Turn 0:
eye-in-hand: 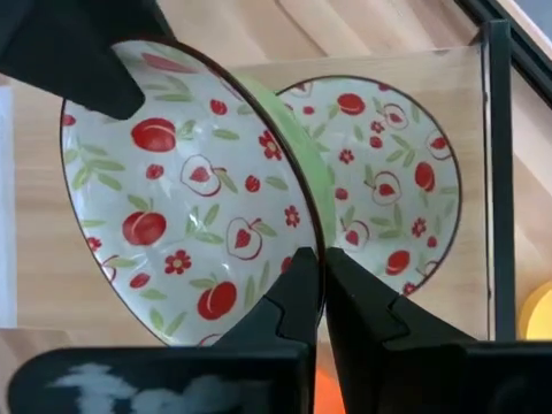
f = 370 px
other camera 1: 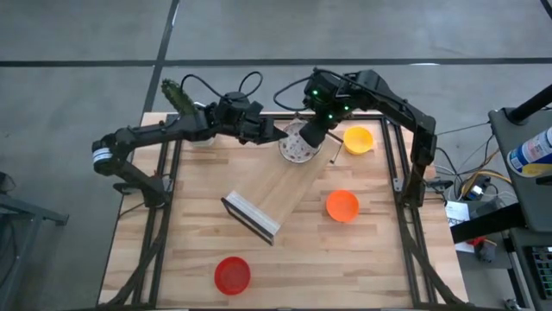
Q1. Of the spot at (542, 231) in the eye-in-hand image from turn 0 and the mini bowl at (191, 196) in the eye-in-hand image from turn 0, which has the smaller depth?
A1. mini bowl at (191, 196) in the eye-in-hand image from turn 0

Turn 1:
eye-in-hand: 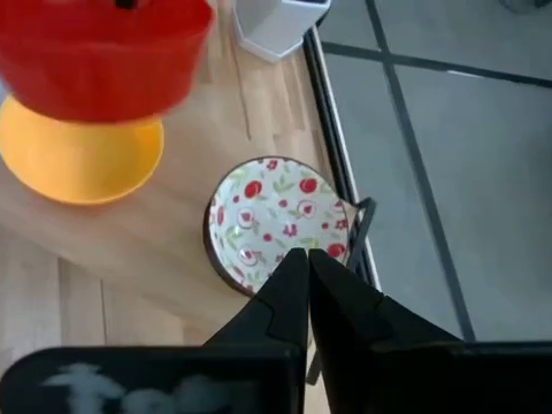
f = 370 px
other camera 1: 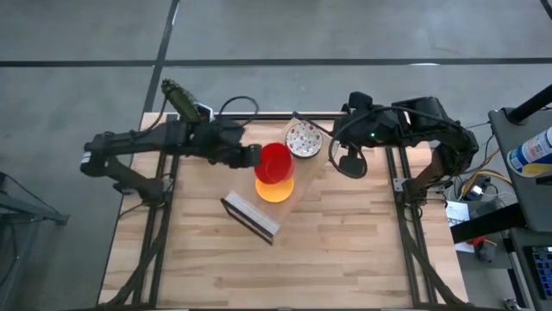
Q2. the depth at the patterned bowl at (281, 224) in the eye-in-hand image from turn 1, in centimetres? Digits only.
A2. 35.5

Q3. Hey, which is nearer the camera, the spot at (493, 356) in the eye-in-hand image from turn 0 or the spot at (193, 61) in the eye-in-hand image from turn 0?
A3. spot at (493, 356) in the eye-in-hand image from turn 0

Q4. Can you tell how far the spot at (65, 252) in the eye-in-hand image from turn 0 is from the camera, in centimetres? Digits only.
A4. 29.9

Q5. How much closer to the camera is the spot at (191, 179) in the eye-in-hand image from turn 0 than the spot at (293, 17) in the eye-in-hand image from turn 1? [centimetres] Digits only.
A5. 40.7

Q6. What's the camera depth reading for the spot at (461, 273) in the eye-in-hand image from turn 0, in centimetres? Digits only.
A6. 23.7

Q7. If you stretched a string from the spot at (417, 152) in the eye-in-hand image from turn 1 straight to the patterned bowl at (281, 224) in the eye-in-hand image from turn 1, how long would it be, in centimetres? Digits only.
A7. 177.4

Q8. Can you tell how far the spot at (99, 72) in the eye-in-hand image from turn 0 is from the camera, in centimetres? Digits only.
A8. 11.4

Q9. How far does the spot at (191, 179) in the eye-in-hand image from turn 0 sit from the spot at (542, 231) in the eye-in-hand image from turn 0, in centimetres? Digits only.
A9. 36.3

